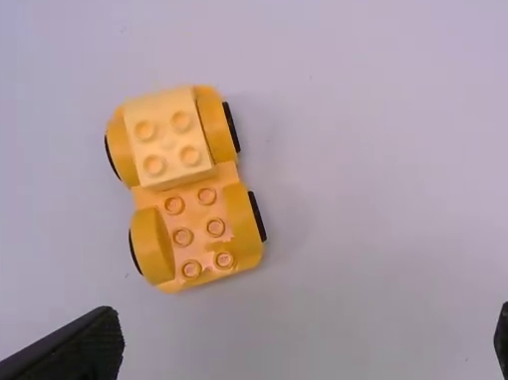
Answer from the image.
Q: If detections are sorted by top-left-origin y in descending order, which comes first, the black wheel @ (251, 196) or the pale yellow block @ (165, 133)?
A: the black wheel
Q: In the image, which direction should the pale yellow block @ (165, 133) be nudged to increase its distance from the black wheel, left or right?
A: left
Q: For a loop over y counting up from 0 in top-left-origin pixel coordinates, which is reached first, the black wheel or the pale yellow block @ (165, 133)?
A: the pale yellow block
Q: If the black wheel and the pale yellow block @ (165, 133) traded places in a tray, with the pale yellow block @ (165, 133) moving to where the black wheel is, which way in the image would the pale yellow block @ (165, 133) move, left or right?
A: right
